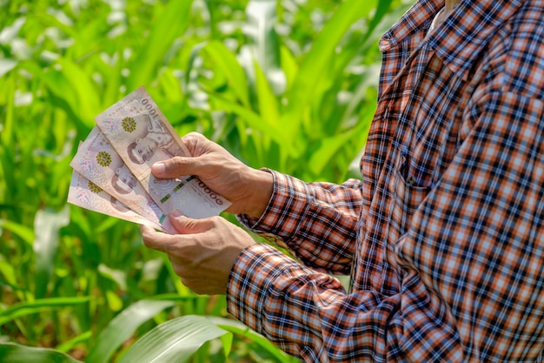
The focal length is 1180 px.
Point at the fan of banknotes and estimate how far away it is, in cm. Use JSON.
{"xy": [130, 167], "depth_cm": 133.2}
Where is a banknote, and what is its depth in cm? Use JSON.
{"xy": [150, 148], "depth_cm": 135.0}
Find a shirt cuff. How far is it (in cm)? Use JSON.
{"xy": [255, 282], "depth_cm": 118.8}
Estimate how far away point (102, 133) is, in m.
1.34
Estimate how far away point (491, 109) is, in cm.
104.1
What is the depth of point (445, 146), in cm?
108.9
